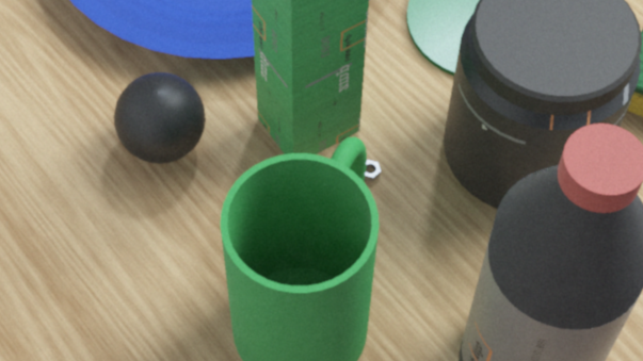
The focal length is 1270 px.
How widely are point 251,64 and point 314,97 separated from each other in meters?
0.091

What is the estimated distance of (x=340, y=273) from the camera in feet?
2.083

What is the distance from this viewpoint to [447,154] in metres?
0.675

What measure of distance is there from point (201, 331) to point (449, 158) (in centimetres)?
15.9

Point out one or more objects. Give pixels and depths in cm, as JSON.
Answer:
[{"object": "mug", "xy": [301, 245], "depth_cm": 62.6}, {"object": "ball", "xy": [159, 117], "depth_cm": 64.4}]

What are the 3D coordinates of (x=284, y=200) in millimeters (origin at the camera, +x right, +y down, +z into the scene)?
(-17, 9, 585)

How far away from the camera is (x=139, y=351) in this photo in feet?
2.057

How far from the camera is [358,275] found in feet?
1.750

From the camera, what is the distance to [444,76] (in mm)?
713

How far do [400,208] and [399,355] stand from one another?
83 mm

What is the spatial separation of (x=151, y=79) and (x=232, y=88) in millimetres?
66

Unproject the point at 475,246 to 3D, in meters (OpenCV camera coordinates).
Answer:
(0.079, 0.034, 0.659)

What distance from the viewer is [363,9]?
1.960 ft

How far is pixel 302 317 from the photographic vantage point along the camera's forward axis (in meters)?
0.544

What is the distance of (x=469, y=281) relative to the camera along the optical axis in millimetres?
649
